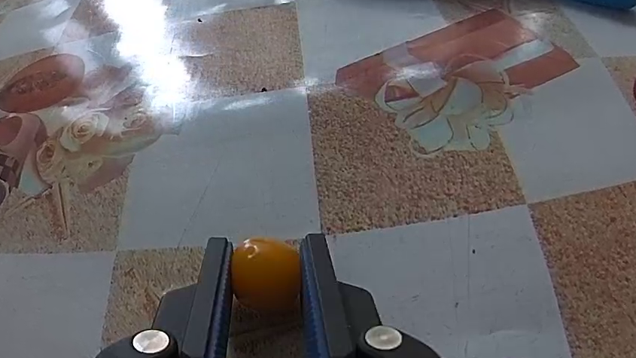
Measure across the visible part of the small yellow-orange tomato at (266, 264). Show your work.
Physical size ~ 1.9 cm
Edges: (266, 237), (266, 311)
Size in pixels = 311 - 237 = 74 px
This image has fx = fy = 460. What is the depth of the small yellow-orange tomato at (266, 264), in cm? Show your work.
Distance = focal length * physical size / size in pixels = 460 * 1.9 / 74 = 11.8 cm
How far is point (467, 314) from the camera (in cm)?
11.0
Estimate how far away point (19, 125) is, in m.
0.20
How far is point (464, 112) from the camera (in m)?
0.16
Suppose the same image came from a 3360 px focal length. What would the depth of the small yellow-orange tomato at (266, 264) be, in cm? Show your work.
Distance = focal length * physical size / size in pixels = 3360 * 1.9 / 74 = 86.3 cm
